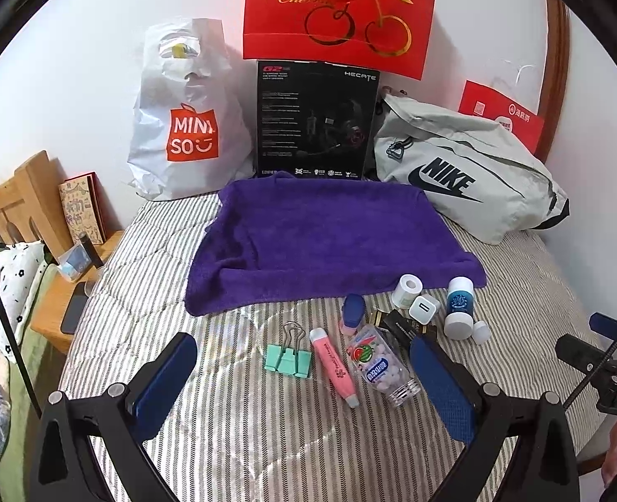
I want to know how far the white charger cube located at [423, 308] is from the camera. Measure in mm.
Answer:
about 255 mm
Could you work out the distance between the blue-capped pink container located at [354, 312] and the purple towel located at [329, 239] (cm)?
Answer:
about 14.1 cm
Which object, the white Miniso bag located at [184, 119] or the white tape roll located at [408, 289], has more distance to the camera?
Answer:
the white Miniso bag
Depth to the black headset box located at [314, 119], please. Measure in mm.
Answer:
about 411 mm
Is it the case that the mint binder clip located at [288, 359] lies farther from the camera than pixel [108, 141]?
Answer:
no
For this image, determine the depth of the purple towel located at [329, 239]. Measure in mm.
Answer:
about 357 mm
